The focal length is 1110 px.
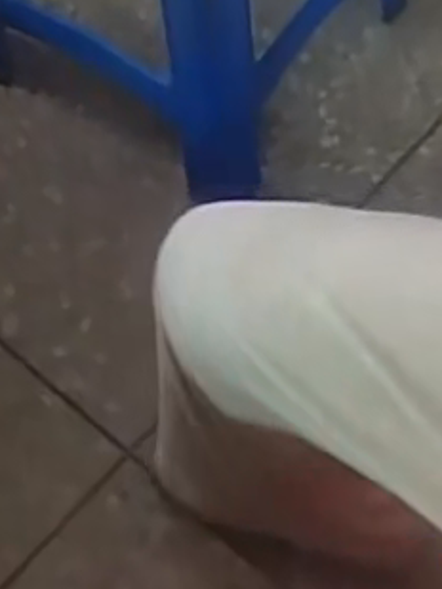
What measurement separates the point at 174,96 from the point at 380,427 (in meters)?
0.615

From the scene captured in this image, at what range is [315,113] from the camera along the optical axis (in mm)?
1187

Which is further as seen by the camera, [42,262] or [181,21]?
[42,262]

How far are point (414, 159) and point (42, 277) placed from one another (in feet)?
1.290

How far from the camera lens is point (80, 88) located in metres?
1.147

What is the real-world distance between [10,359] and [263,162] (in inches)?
12.36

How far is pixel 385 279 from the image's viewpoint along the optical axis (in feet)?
1.648

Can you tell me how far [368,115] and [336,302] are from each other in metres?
0.709

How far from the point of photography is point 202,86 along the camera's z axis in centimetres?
105.3

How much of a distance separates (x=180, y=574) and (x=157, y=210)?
1.257 feet

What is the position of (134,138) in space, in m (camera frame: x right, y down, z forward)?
(-0.088, -0.160, 1.138)

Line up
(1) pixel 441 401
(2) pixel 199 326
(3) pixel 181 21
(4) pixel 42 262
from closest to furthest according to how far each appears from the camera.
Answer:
(1) pixel 441 401 < (2) pixel 199 326 < (3) pixel 181 21 < (4) pixel 42 262

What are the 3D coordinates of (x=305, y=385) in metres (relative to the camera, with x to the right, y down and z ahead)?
(0.039, 0.042, 0.517)

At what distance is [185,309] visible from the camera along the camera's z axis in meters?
0.546

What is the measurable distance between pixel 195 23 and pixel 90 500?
1.433 feet

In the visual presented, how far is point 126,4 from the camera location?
50.89 inches

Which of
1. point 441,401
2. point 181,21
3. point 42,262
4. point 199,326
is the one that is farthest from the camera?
point 42,262

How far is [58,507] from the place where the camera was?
100.5cm

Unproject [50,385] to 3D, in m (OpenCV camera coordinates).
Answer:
(-0.159, 0.085, 1.055)

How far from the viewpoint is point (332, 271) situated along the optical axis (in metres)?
0.511

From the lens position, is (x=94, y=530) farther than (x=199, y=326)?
Yes

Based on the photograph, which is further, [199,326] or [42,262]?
[42,262]

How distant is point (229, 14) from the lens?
101.2cm
